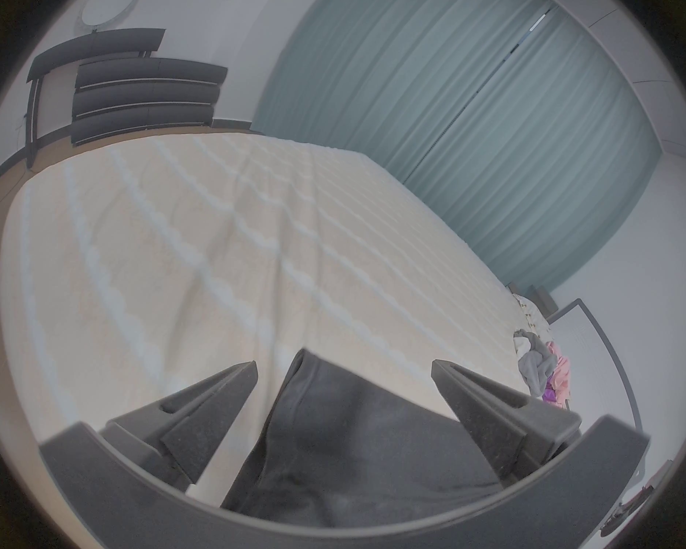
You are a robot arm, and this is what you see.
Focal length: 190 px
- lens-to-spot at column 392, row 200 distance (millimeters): 664
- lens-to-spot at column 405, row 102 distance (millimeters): 1020
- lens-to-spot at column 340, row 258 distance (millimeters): 269
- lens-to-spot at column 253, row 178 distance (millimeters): 283
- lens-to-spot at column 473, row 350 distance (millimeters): 317
